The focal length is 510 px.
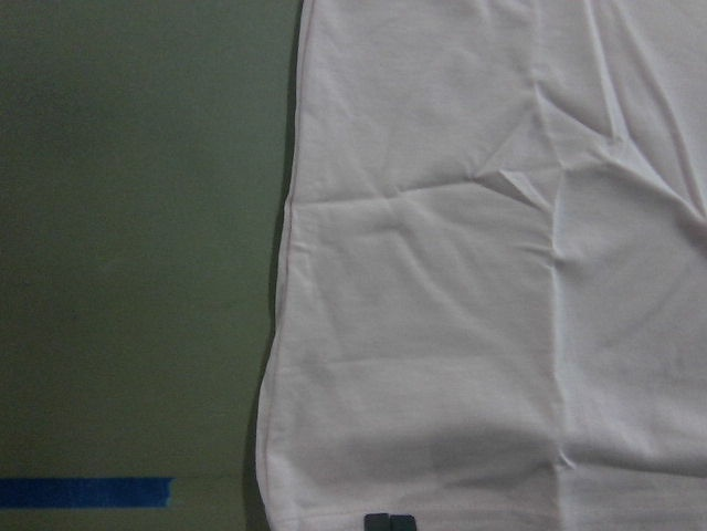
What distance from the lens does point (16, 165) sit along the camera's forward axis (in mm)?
178

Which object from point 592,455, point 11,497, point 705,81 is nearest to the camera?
point 11,497

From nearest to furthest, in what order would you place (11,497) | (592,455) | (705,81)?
(11,497), (592,455), (705,81)

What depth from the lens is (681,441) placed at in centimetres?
20.7

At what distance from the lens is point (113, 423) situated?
0.576ft

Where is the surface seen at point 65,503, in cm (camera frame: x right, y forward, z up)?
(-9.6, 17.1, -7.9)

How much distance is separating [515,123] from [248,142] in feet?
0.350

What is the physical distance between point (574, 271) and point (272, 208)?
0.123 meters

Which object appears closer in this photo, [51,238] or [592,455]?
[51,238]

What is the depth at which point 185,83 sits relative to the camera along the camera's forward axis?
7.45 inches

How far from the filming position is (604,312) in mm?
208

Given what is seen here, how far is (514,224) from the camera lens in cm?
20.4

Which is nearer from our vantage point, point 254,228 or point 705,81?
point 254,228

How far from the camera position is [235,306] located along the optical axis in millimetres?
185

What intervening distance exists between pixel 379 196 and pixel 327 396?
0.253 ft

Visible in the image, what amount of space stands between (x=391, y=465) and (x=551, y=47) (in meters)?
0.179

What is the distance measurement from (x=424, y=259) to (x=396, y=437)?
6.7 centimetres

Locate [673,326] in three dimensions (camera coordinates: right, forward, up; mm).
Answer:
(132, 212, -24)

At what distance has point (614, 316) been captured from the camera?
0.208 m

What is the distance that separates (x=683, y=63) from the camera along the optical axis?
22.1 cm

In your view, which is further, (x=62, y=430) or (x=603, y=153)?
(x=603, y=153)

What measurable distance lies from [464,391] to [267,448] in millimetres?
75

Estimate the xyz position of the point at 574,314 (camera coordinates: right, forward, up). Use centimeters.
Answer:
(8.8, 20.6, -1.8)
